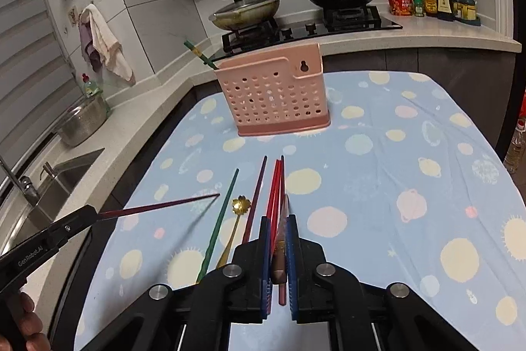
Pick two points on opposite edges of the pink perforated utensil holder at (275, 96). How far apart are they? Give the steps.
Real size ≈ 16.2 cm
Edge pixels: (265, 49), (278, 134)
Size in pixels = √((278 − 265)² + (134 − 49)²) = 86 px
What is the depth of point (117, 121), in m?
0.669
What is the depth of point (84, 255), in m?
0.320
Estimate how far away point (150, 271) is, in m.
0.280
